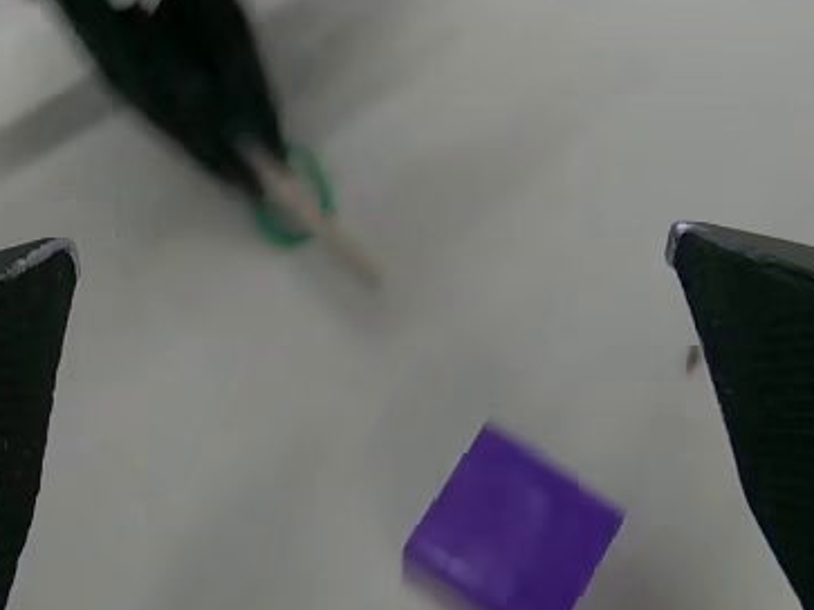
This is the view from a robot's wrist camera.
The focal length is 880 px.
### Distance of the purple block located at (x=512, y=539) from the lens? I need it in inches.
About 6.0 in from the camera.

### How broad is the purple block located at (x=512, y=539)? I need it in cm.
2.8 cm wide.

